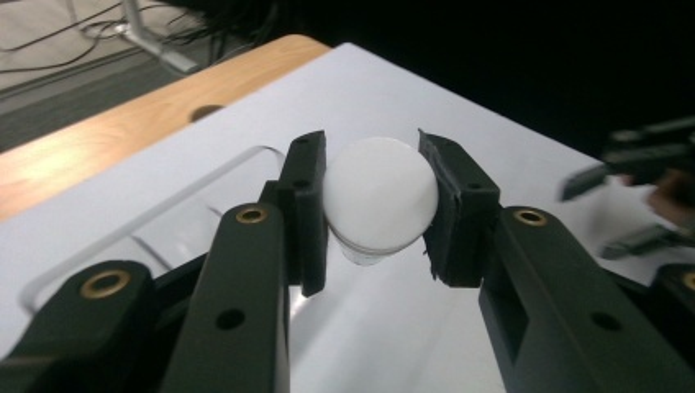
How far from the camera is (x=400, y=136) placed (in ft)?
1.32

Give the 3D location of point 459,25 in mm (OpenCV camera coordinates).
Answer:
(246, -377, 778)

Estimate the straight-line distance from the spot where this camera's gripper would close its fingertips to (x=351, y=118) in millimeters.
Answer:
313

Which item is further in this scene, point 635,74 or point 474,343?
point 635,74

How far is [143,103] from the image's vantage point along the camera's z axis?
1.313 feet

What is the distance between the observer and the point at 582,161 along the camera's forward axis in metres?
0.43

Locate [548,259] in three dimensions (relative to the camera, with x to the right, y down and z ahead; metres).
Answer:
(0.037, 0.012, 0.066)

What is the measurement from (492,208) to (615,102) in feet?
2.62

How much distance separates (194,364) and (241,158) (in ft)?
1.01

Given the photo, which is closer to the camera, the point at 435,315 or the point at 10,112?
the point at 435,315

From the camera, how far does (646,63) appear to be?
632mm

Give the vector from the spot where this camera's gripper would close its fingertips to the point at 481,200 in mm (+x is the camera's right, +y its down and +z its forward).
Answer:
(26, 6, -25)

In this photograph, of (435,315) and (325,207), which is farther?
(435,315)

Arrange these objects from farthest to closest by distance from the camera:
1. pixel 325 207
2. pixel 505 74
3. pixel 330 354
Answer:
pixel 505 74 → pixel 330 354 → pixel 325 207

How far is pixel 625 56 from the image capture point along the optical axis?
64.5 cm

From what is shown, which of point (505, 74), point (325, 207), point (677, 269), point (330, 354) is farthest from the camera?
point (505, 74)

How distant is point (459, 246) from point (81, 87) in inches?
71.22

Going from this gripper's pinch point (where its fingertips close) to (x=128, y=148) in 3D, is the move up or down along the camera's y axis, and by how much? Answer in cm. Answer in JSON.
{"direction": "up", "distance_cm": 4.4}

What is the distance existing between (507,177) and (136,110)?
0.41 metres

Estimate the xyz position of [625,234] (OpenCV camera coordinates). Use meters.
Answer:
(0.283, 0.039, 0.360)

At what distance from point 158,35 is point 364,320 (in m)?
1.87

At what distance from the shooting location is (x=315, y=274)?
89 mm

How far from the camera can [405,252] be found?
295 mm

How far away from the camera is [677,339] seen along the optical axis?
0.200 feet

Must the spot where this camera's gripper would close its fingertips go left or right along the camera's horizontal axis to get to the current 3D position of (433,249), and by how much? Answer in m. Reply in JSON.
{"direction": "right", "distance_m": 0.020}

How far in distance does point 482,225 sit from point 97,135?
1.310ft

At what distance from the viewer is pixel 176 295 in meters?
0.07
